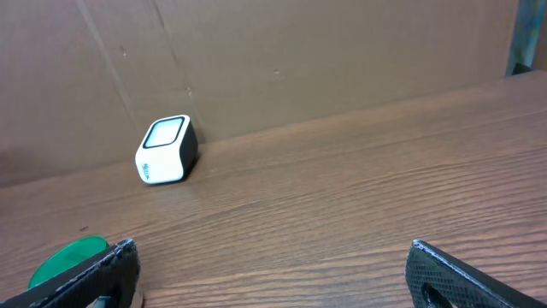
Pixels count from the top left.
How far are you from the scanner seen at [166, 150]? Measure from the fingertips.
Options: 1.906 meters | 0.437 meters | 3.981 meters | 0.913 meters
0.437 meters
